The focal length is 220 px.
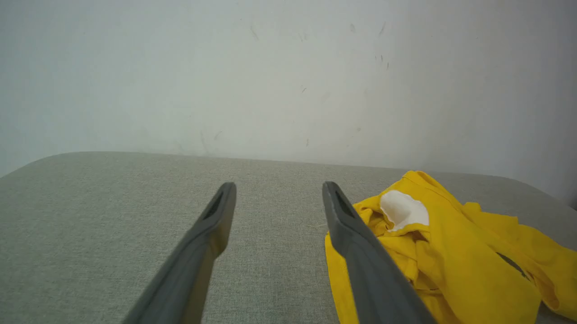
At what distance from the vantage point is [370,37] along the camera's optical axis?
45.7 cm

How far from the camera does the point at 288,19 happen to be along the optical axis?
43.5 cm

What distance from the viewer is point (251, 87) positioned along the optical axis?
494 mm

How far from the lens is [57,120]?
497 millimetres

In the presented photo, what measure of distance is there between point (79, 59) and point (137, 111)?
0.147 metres

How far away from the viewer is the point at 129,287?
0.184m

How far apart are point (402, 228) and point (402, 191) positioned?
0.204 feet

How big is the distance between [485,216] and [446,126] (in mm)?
393

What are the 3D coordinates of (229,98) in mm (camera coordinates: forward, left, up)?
(502, 132, 135)

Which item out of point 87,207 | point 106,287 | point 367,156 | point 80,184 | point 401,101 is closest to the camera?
point 106,287

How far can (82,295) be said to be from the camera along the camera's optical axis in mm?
174

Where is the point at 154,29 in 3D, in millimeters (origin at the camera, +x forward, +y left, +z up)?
(429, 263, 255)

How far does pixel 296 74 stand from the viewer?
48.5 centimetres

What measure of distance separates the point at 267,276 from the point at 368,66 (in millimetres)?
462

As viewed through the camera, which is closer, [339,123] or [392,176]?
[392,176]

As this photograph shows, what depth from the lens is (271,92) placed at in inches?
19.71

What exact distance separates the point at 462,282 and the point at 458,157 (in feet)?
1.907

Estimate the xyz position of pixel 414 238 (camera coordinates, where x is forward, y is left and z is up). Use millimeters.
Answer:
(199, -115, -73)

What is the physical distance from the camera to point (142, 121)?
51.4 cm

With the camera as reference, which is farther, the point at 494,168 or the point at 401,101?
the point at 494,168

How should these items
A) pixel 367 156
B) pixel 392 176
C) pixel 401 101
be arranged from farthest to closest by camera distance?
pixel 367 156, pixel 401 101, pixel 392 176

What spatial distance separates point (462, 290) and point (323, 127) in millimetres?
430

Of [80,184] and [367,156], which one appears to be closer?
[80,184]
